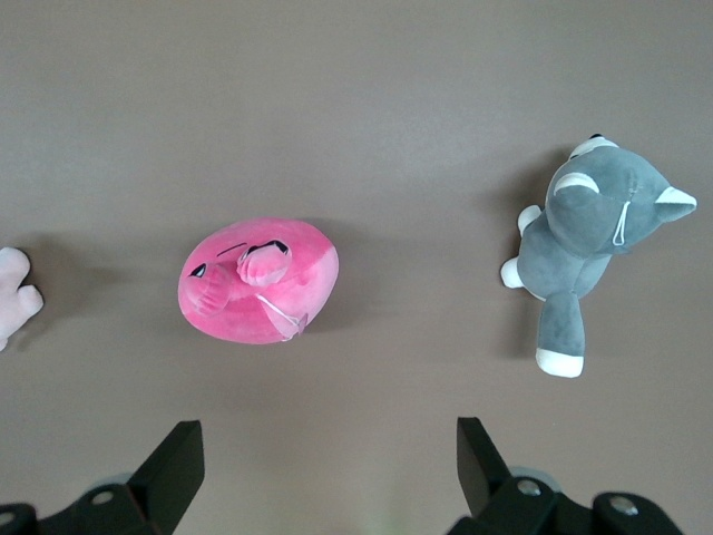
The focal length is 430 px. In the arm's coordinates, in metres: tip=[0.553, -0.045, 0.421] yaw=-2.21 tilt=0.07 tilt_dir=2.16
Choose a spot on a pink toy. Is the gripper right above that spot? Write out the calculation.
Pink toy: pixel (259, 279)
Where the gripper would land: (355, 257)
Offset right in the image ≈ -0.084 m
Offset up in the image ≈ 0.009 m (measured in the arm's xy plane; from this camera angle, the point appears below the landing spot)
Image right, in the arm's axes = (cos(yaw), sin(yaw)) = (cos(-2.21), sin(-2.21)) = (-0.597, -0.803)
Image up, in the arm's axes = (-sin(yaw), cos(yaw)) = (0.803, -0.597)
Move = offset right × image right + offset up × image up = -0.084 × (-0.597, -0.803) + 0.009 × (0.803, -0.597) = (0.057, 0.062) m
Goal = tip + move = (0.553, -0.045) + (0.057, 0.062) = (0.610, 0.017) m
Distance to move = √(0.057² + 0.062²) = 0.084 m
Lined up (within 0.02 m)? 0.084 ≥ 0.02, so no
